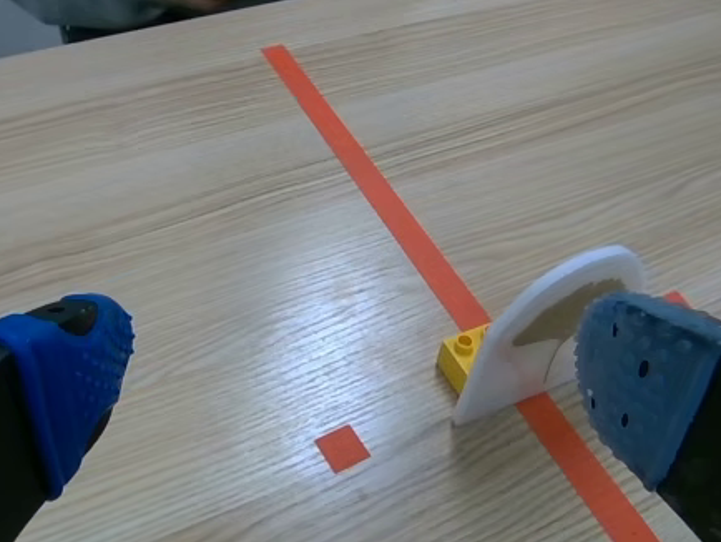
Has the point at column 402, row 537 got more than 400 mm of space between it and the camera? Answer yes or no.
No
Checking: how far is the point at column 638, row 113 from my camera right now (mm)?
510 mm
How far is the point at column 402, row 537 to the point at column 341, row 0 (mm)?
458 mm
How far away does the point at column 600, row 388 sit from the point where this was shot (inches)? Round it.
5 in
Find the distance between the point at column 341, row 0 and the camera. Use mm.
576 mm
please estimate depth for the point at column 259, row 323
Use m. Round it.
0.35 m
